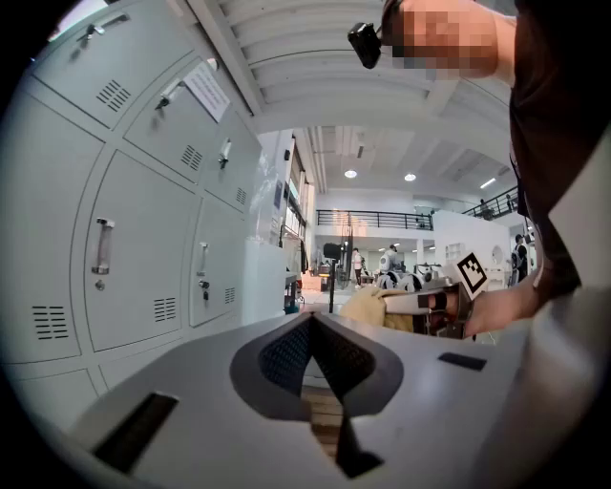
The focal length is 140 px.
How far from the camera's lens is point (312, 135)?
3.716 m

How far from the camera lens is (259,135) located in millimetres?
1508

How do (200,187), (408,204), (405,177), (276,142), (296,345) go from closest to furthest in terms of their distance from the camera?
(296,345), (200,187), (276,142), (405,177), (408,204)

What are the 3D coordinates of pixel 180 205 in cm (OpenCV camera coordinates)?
(-36.9, -11.2, 33.5)

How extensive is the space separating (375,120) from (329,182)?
509.6cm

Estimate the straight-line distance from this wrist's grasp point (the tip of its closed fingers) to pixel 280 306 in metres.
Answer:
1.075

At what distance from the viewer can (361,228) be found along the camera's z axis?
5.645 metres

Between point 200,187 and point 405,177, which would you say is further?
point 405,177

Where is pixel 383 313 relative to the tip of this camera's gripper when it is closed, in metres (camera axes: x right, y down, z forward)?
(0.099, 0.045, 0.069)

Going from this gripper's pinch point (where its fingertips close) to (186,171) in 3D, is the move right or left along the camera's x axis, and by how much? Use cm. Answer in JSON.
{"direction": "left", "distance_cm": 37.2}

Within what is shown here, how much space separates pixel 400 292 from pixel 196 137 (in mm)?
666

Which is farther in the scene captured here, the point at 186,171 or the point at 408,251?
the point at 408,251

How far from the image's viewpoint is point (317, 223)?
19.219 feet

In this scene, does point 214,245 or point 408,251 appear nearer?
point 214,245

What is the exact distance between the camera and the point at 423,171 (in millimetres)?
4510

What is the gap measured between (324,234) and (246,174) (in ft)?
16.837

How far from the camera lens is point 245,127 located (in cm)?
56.8

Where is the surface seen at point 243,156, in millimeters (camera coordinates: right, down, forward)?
(-306, -426, 602)

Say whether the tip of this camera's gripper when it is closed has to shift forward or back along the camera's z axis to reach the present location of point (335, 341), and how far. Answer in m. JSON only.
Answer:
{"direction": "back", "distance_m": 0.033}

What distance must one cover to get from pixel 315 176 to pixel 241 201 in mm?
5239

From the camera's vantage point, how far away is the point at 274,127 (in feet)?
4.436

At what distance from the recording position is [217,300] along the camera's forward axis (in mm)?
496

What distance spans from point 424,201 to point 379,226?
2874 mm

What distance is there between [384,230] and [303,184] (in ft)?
12.226

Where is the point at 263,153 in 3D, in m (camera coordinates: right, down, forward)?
(-0.316, -0.650, 0.909)

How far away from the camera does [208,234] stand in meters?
0.457

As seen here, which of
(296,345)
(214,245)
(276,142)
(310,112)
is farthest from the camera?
(276,142)
